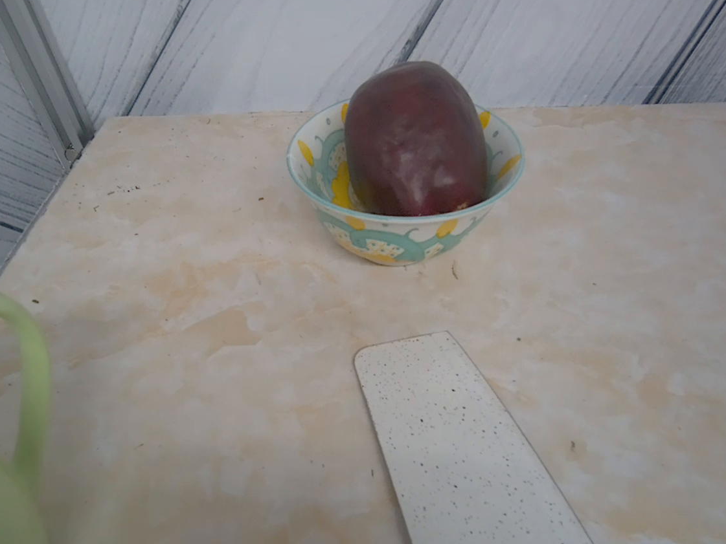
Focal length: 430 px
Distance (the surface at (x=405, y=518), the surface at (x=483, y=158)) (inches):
6.3
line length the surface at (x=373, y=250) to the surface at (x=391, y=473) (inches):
4.2
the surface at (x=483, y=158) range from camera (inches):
9.1
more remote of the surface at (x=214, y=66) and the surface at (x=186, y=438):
surface at (x=214, y=66)
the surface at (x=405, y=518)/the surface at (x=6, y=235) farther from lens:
surface at (x=6, y=235)
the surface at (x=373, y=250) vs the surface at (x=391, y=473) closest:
surface at (x=391, y=473)
